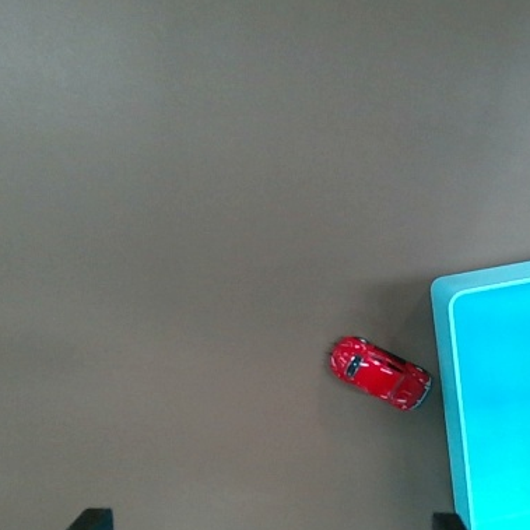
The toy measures 4.6 cm across.
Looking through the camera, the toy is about 54.7 cm away.
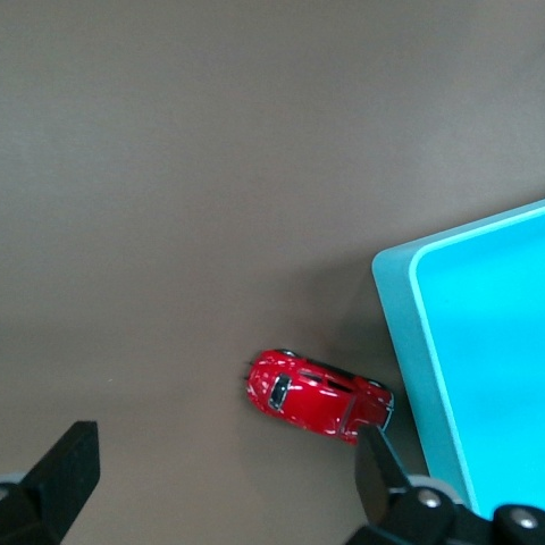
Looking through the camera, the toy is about 30.4 cm away.
